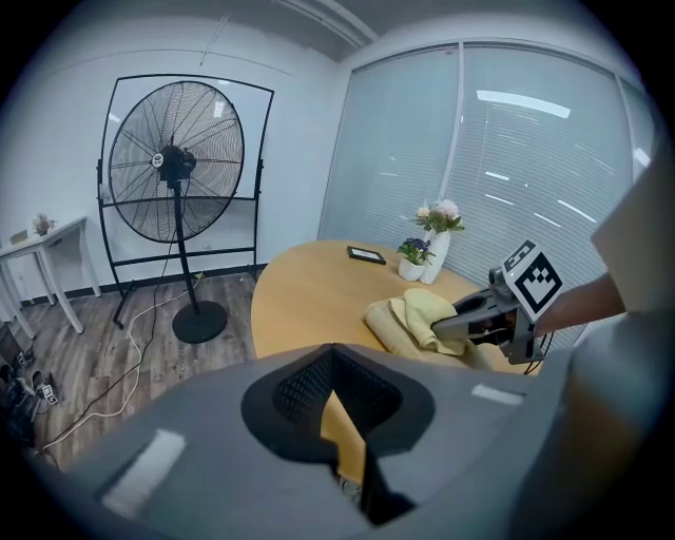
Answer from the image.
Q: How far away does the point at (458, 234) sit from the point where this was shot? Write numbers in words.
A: seventy-six centimetres
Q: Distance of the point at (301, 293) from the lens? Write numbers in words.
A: thirty-four centimetres
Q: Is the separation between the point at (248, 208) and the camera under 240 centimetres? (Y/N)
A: Y
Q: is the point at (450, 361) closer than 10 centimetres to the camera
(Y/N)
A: N
